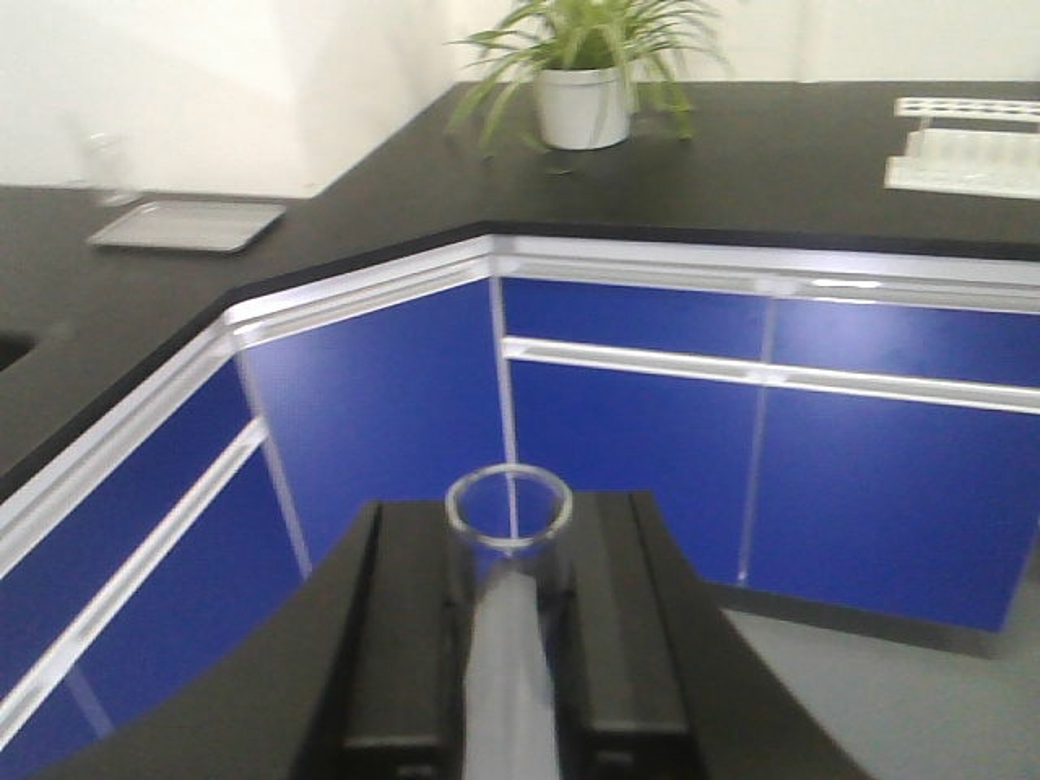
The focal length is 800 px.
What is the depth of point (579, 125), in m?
1.269
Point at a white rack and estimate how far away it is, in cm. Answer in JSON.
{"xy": [948, 158], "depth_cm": 106.7}
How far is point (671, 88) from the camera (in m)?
1.325
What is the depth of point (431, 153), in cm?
133.5
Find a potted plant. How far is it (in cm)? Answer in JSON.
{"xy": [582, 49], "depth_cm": 121.5}
